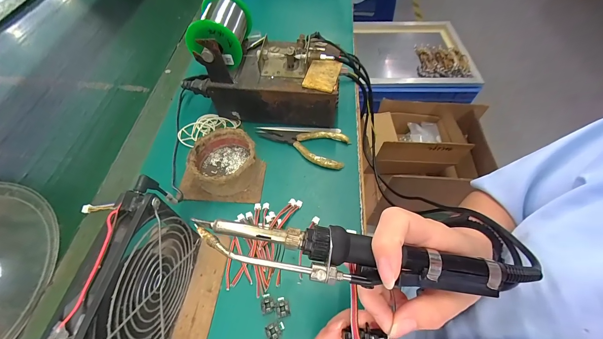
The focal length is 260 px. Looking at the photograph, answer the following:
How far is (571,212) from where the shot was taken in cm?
22.3

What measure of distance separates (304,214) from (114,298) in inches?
7.93

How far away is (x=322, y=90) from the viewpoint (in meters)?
0.343

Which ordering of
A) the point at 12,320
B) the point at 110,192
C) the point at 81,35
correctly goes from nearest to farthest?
the point at 12,320, the point at 110,192, the point at 81,35

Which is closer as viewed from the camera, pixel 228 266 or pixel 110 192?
pixel 228 266

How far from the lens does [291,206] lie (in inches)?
12.90

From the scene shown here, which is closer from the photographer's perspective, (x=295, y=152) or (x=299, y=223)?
(x=299, y=223)

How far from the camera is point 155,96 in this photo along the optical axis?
1.451 ft

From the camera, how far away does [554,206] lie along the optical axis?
0.239 metres

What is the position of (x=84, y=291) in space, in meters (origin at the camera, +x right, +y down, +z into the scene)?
(-0.142, 0.080, 0.170)

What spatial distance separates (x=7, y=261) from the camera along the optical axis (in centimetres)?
26.5

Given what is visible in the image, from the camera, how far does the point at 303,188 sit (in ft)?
1.132

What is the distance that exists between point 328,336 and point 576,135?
294mm

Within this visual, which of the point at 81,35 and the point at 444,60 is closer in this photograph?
the point at 81,35

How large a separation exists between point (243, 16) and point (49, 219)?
1.099 feet

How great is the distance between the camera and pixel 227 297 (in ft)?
0.898

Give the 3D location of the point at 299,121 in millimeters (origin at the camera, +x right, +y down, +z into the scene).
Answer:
(-3, -73, 396)

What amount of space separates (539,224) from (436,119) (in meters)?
0.820

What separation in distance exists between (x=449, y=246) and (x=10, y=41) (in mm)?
976

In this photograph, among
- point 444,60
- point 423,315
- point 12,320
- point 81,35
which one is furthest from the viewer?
point 444,60

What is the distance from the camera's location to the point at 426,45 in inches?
46.24

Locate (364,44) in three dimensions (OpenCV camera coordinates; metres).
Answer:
(0.282, -0.560, 1.164)

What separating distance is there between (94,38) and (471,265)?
90.7cm
